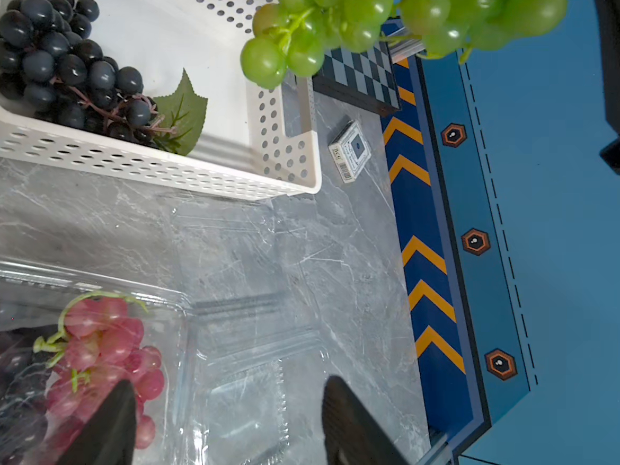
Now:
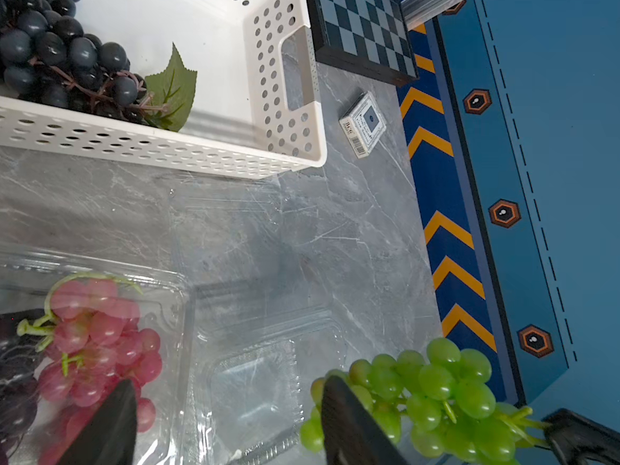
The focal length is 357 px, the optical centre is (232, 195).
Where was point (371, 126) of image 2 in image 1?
[358, 153]
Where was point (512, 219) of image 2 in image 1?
[483, 248]
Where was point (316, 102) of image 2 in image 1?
[313, 132]
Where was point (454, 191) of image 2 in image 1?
[430, 218]
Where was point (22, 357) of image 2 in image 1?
[39, 374]
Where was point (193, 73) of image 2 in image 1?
[204, 100]
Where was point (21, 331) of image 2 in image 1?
[37, 348]
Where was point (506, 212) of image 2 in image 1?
[477, 240]
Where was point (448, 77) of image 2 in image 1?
[428, 110]
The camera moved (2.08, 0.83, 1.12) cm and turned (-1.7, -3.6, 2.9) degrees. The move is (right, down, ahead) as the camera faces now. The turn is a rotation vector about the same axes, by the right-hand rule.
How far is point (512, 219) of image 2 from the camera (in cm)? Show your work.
Match in image 1: (483, 248)
Lens distortion: small
With the camera's turn undone = (483, 248) rotated by (1.7, 3.6, -2.9) degrees = (519, 226)
Disparity in x = 519 - 512 = 7 px, too small to triangulate
Estimated depth ≈ 59.5 cm
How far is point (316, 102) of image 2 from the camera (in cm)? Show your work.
Match in image 1: (313, 132)
Lens distortion: small
With the camera's turn undone = (313, 132) rotated by (1.7, 3.6, -2.9) degrees = (334, 115)
Disparity in x = 334 - 316 = 18 px
Pixels from centre = 334 - 232 = 102 px
Depth = (focal length × move right - pixels from centre × move ahead) / disparity = (357 × 2.08 - 102 × 1.12) / 18 = (742.56 - 114.24) / 18 = 628.32 / 18 = 34.9 cm
